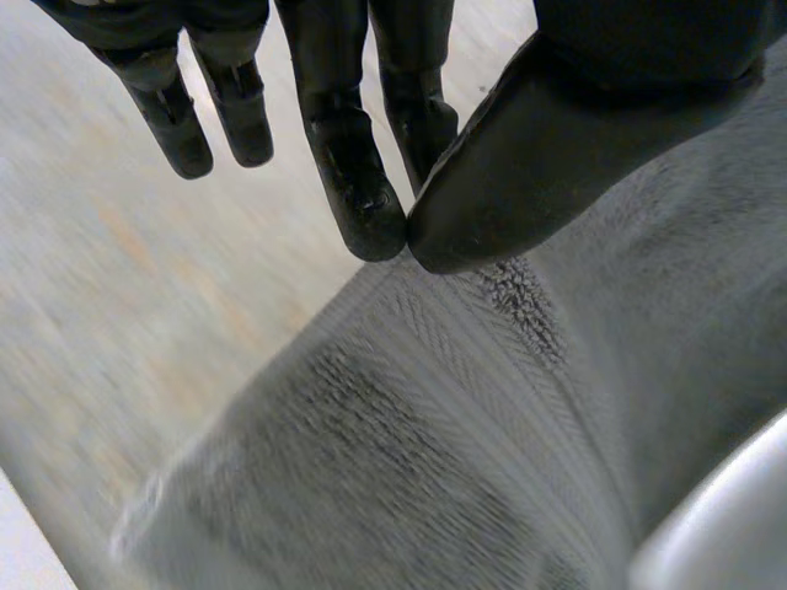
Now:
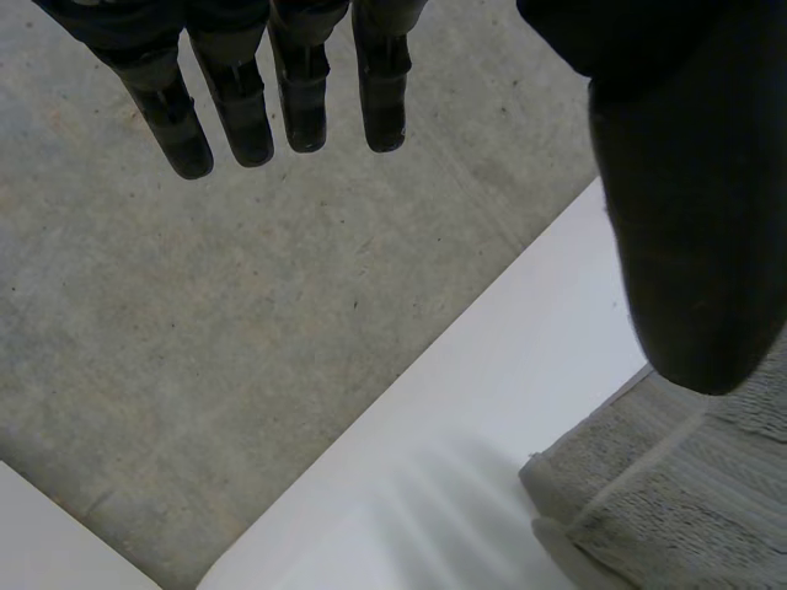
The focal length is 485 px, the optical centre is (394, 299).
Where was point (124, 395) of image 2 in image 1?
out of view
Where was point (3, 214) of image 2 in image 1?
[175, 402]
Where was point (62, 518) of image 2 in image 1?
out of view
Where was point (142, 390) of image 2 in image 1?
out of view
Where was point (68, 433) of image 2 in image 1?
out of view
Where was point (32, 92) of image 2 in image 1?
[217, 297]
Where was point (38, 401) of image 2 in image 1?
out of view
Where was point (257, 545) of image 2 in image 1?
out of view
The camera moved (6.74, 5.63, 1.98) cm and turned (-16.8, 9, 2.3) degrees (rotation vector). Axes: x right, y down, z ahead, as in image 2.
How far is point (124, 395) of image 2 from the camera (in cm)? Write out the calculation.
Match in image 1: out of view, so can't triangulate
Depth ≈ 49.5 cm
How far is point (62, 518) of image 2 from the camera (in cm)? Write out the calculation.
Match in image 1: out of view, so can't triangulate
Depth ≈ 46.4 cm
